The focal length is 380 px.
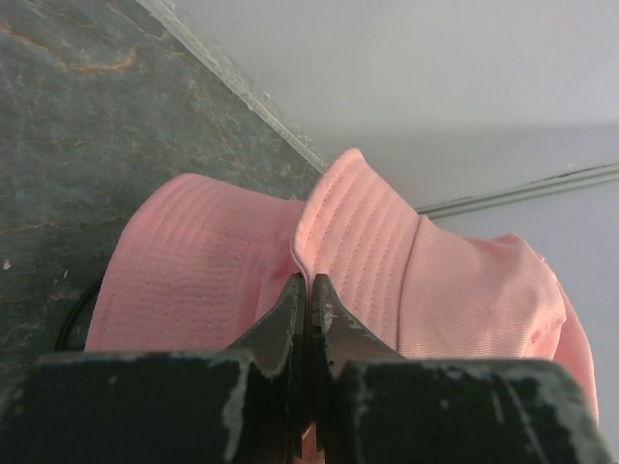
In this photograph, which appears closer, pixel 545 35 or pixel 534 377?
pixel 534 377

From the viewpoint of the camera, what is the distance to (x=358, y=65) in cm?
46.1

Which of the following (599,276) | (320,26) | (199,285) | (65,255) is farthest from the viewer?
(599,276)

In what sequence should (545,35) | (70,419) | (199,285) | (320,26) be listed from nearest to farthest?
(70,419) → (199,285) → (320,26) → (545,35)

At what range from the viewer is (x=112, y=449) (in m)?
0.03

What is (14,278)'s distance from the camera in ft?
0.71

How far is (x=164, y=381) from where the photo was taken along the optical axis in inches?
1.27

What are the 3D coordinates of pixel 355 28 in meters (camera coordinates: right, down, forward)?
(0.044, -0.222, 0.410)

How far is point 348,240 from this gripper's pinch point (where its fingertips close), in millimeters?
28

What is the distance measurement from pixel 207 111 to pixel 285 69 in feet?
0.37

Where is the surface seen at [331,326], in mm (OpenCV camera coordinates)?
(4, 23, 92)

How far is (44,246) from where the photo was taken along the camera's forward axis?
0.23 metres

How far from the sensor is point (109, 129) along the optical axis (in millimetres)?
293

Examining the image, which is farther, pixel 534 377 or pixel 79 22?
pixel 79 22

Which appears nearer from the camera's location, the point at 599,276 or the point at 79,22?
the point at 79,22

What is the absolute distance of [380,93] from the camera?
51.3cm

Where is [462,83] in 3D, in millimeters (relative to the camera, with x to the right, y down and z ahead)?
(199, -199, 506)

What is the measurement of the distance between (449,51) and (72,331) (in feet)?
1.55

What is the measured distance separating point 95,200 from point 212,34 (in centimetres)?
23.3

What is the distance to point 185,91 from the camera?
1.268 feet

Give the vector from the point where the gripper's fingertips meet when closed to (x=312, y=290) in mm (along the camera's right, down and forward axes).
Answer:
(2, 1, -22)

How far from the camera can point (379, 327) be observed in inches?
6.03

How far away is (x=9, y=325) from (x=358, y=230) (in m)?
0.20

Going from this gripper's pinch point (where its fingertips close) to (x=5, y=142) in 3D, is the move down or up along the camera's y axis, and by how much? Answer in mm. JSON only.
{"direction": "up", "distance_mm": 73}

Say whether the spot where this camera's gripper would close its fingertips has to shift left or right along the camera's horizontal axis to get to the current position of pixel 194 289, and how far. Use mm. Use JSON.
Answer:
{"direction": "left", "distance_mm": 50}

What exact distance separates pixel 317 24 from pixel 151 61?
0.18 m

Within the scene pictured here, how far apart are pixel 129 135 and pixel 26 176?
9.4cm
